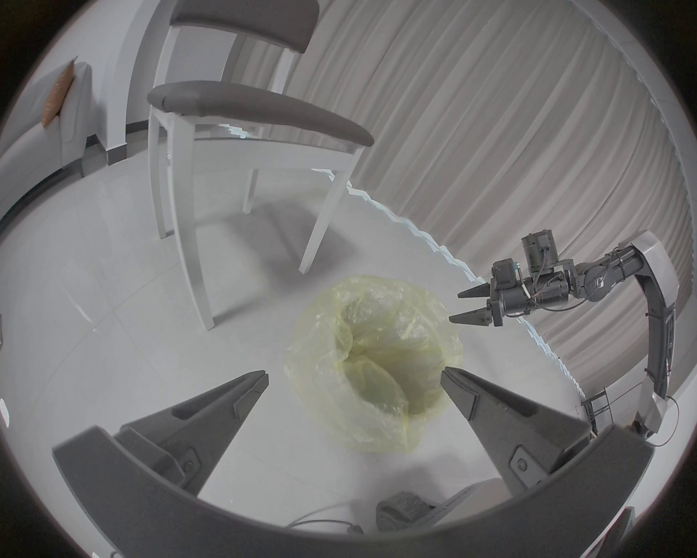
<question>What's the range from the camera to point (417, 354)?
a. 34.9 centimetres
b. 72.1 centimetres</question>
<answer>a</answer>
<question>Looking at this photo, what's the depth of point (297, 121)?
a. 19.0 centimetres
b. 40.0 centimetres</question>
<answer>a</answer>
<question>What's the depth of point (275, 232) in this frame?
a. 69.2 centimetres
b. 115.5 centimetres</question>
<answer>a</answer>
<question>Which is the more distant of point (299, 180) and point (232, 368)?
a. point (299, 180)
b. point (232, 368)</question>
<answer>a</answer>
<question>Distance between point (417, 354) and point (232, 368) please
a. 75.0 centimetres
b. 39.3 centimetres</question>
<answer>b</answer>
